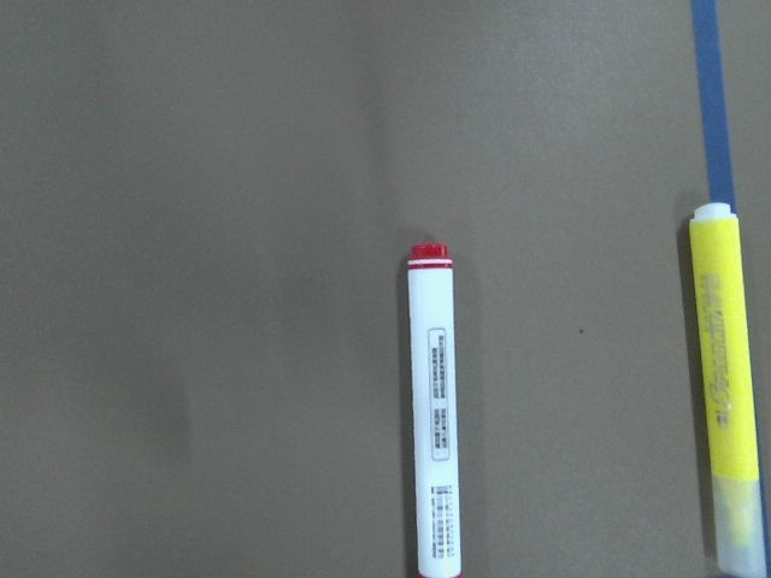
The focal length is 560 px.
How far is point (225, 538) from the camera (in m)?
0.199
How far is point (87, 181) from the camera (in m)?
0.198
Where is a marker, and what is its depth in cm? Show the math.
Pixel: (429, 265)
Edge pixels: (413, 411), (455, 410)
Apparent size = √((455 − 413)² + (411 − 410)²) = 42 px
Real size ≈ 1.5 cm
Depth = focal length × real size ÷ apparent size = 560 × 1.5 ÷ 42 = 20.0 cm
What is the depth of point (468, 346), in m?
0.207
